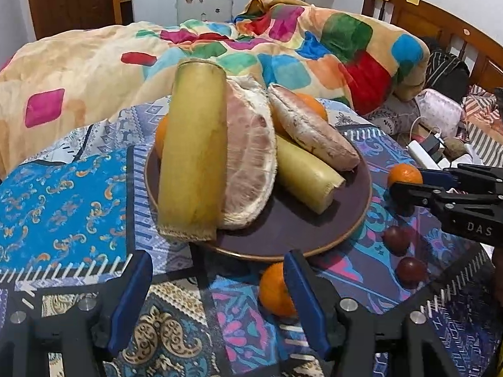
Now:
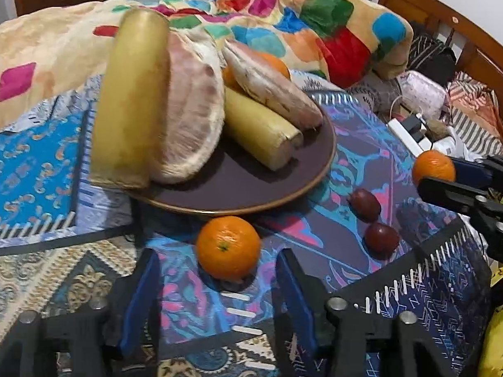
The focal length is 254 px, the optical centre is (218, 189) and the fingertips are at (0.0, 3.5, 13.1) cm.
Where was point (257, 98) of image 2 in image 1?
[304, 145]
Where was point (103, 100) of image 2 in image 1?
[173, 156]
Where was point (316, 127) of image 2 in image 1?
[354, 169]
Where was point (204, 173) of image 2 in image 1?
[260, 219]
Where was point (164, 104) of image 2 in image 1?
[225, 157]
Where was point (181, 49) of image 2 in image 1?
[234, 98]
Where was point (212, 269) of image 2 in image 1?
[275, 308]
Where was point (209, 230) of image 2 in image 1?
[269, 274]
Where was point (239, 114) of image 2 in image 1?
[289, 162]
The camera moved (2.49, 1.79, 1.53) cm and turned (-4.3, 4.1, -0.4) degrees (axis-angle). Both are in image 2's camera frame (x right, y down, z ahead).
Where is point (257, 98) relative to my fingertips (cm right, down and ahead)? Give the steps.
In image 1: (304, 145)
Lens distortion: too large to triangulate
Depth by eye ≈ 16.9 cm
Right of the camera ≈ 2.7 cm
Down from the camera ≈ -6.5 cm
Offset = (right, down, depth) − fingertips = (2.7, -6.5, 16.9) − (0.0, 3.5, 13.1) = (2.7, -10.0, 3.8) cm
Between the fingers? no
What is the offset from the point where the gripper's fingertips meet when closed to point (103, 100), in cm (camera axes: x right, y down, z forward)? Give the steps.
In image 1: (173, 156)
Lens distortion: too large to triangulate
Depth by eye ≈ 11.5 cm
Right of the camera ≈ -5.9 cm
Down from the camera ≈ -4.6 cm
Offset = (right, down, depth) − fingertips = (-5.9, -4.6, 11.5) − (0.0, 3.5, 13.1) = (-5.9, -8.1, -1.6) cm
Between the fingers? no
